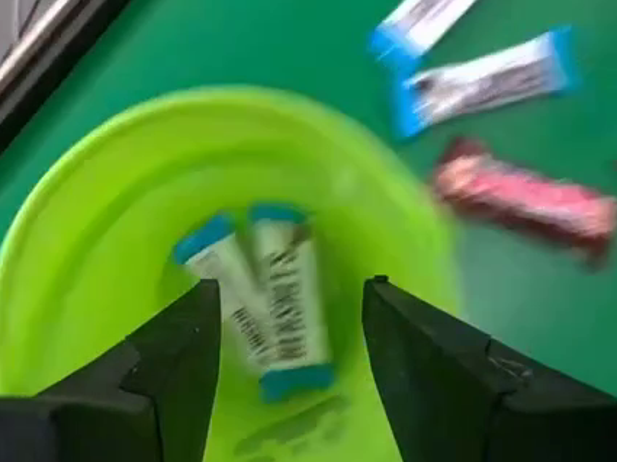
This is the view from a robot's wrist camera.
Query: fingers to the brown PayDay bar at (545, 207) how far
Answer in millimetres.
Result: Estimated at 171 mm.
